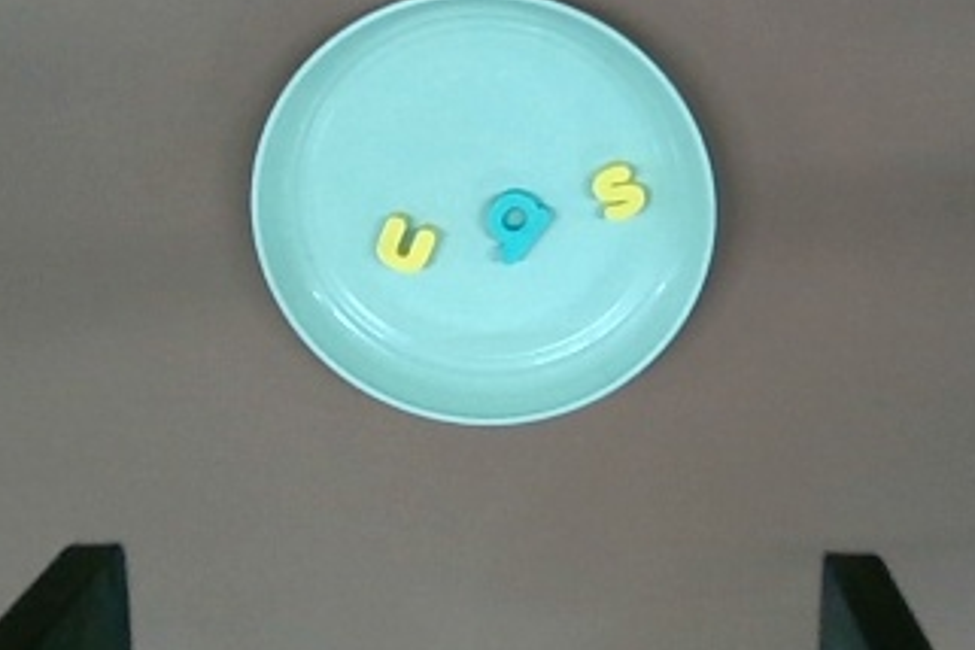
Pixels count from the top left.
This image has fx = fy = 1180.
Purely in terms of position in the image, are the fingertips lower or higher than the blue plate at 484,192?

Lower

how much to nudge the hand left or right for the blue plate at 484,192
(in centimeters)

Left 2.1 cm

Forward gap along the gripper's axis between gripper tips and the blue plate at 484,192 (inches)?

14.2 in

